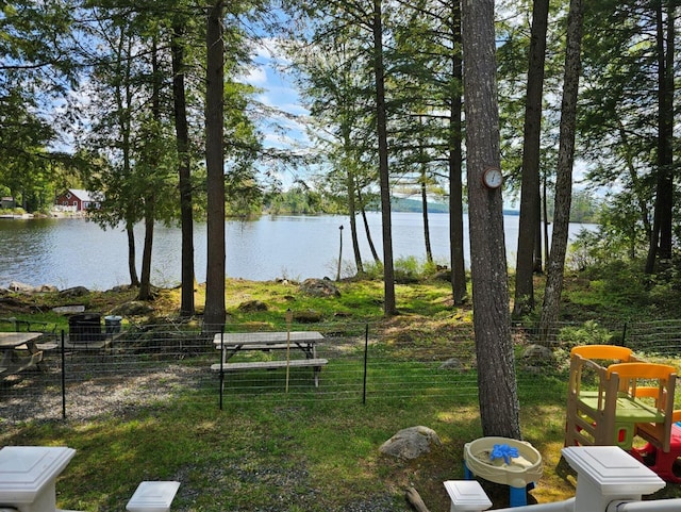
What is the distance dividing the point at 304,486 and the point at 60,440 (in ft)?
9.17

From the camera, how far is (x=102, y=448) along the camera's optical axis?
4.43 metres

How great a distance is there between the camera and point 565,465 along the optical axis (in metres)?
4.08

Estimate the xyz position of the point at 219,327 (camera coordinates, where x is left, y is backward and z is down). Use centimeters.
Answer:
(236, -848, 139)

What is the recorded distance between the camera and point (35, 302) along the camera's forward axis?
11.9m

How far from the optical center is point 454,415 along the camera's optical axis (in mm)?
5262

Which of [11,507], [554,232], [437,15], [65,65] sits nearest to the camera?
[11,507]

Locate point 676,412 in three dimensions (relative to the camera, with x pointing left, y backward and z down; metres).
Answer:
(-3.09, -3.99, 1.44)

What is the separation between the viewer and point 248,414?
5270 millimetres

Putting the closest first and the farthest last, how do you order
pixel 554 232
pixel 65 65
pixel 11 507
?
pixel 11 507, pixel 554 232, pixel 65 65

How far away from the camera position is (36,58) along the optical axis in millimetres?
8484

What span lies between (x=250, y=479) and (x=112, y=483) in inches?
47.5

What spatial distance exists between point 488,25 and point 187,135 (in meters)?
8.11

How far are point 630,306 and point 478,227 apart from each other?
9.14 metres

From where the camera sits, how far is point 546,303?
711 cm

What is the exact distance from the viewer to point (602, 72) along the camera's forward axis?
458 inches

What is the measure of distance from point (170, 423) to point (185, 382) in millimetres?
1381

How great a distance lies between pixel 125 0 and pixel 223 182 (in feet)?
11.0

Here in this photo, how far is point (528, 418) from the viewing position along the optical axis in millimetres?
5180

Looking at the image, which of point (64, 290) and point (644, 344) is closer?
point (644, 344)

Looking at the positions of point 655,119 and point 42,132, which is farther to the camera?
point 655,119

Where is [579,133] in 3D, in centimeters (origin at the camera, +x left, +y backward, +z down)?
(-674, -1223, -345)

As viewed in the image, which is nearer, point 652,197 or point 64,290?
point 652,197
